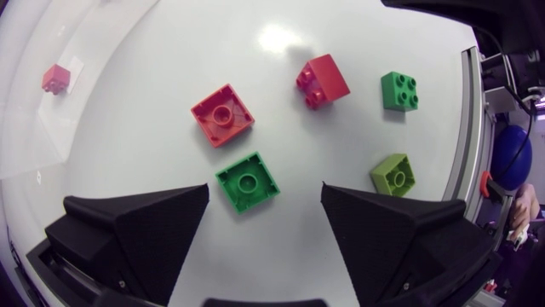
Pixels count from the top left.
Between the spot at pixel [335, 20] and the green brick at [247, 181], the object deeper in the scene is the spot at pixel [335, 20].
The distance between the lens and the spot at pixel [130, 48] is 14.2 centimeters.
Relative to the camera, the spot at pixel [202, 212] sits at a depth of 9.9 centimeters.
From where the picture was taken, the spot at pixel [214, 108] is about 13.2 centimeters away.
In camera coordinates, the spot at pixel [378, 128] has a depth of 15.3 centimeters.
